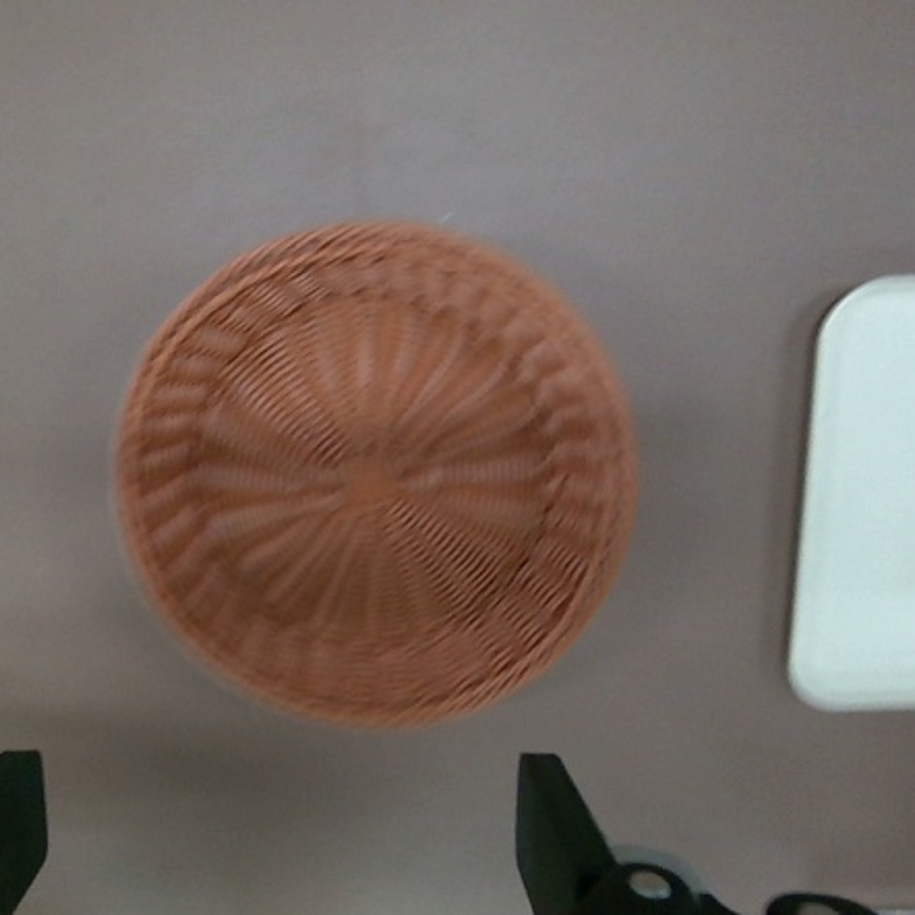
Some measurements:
Q1. How far left or right of the fingertips is the basket seen at (377, 473)?
A. 3.3 cm right
B. 3.3 cm left
A1. A

Q2. For alignment with the basket seen at (377, 473), how much vertical motion in the tool frame does the gripper need (cm)?
A2. 1.8 cm up

Q3. how much further forward from the fingertips to the basket seen at (377, 473)
A. 33.5 cm
B. 56.9 cm
A3. A

